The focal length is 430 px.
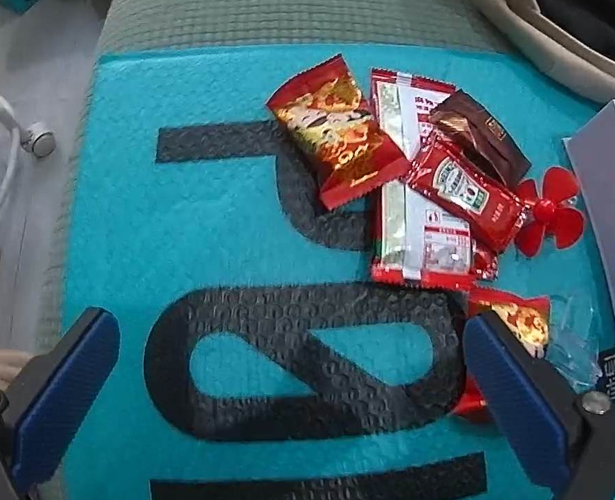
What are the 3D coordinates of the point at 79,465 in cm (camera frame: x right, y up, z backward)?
(-12.2, -12.2, -18.7)

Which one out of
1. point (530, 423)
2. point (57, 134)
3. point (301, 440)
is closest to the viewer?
point (530, 423)

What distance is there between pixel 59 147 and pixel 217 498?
35.60 inches

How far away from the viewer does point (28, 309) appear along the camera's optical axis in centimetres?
73.7

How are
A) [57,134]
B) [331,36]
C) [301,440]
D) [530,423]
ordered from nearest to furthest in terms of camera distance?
[530,423] < [301,440] < [331,36] < [57,134]

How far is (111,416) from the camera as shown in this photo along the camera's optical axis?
0.196m

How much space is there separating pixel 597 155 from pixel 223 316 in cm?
24.3

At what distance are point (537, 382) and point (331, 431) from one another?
0.139 meters

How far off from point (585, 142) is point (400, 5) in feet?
0.556

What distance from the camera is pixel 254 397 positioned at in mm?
204

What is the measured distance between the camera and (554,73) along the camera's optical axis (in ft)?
0.816

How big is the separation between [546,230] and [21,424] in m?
0.254

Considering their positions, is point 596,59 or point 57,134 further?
point 57,134

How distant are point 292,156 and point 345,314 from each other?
9.3 cm

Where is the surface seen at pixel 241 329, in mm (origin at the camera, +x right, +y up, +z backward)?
(-33, -41, -212)

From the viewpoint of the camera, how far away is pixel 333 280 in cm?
22.2

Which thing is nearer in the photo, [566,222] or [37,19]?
[566,222]

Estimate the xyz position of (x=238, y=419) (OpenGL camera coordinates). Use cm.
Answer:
(-3.4, -8.6, -20.1)

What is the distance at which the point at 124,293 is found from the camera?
21.2 centimetres

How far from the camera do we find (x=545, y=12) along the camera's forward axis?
0.234 meters

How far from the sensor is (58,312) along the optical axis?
20.7cm

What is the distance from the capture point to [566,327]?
220mm

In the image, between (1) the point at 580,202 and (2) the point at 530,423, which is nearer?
(2) the point at 530,423
